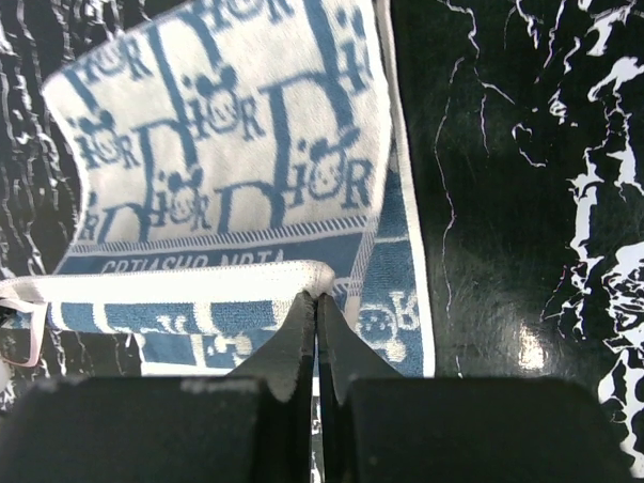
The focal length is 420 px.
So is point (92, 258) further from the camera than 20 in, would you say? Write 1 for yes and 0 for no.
0

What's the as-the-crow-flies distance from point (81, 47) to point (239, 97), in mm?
159 mm

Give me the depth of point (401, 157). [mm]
220 mm

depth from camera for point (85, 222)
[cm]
31.5 cm

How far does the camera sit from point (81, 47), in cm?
31.3 cm

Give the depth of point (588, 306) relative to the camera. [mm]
196 mm

